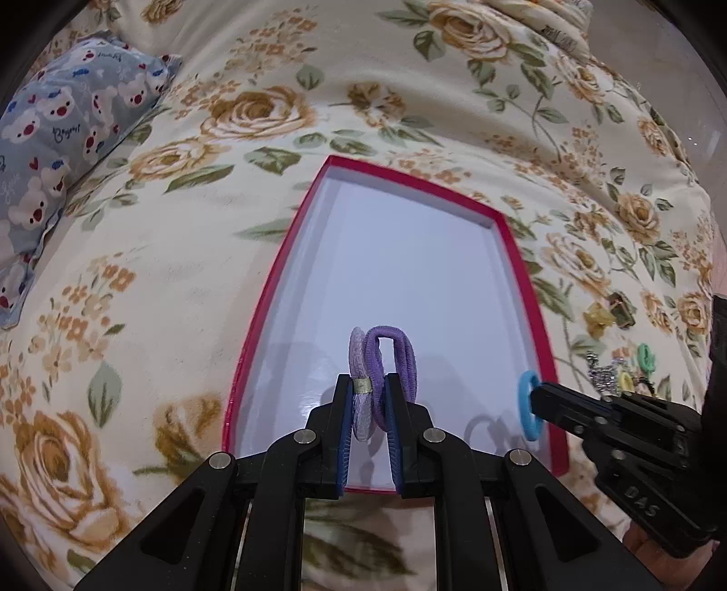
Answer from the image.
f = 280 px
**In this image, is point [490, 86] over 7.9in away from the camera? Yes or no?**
yes

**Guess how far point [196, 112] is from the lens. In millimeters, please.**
312mm or so.

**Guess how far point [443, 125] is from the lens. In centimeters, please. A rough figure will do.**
The depth is 40cm.

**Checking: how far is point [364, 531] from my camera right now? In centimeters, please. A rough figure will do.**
13cm, roughly.

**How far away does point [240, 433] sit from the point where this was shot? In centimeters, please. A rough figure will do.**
About 13cm.

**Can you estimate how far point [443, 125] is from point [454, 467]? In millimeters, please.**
They're about 507mm apart.

